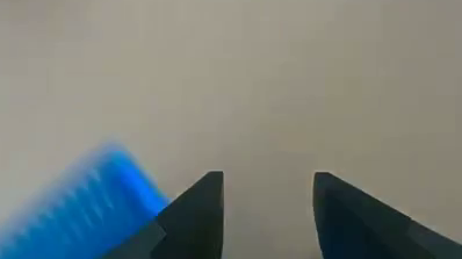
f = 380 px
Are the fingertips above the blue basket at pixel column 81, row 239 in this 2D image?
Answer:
Yes.
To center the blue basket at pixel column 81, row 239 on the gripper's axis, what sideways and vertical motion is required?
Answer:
Shift 10.1 cm left and 8.5 cm down.
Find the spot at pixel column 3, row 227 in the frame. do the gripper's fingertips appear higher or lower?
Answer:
The gripper's fingertips are higher in the frame.
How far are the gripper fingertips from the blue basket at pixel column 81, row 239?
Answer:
15.8 cm away.
